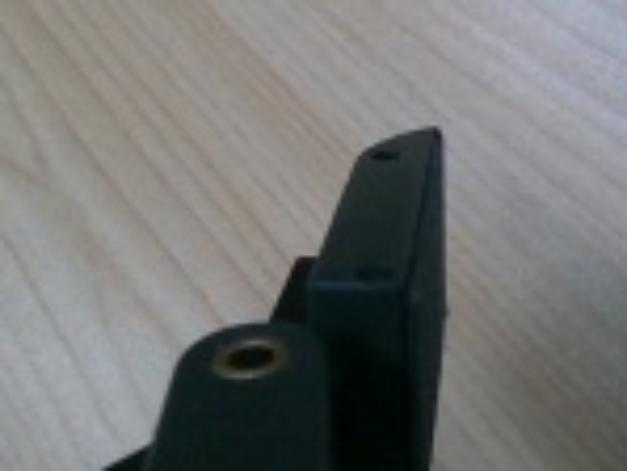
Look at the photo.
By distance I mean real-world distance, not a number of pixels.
I'd like to know the distance between point (254, 107) and point (553, 124). Around 1.8 inches
Which is further off, point (410, 313) or point (553, 124)? Point (553, 124)
How far away does point (267, 23) sit from the point where this was shot? Around 6.0 inches
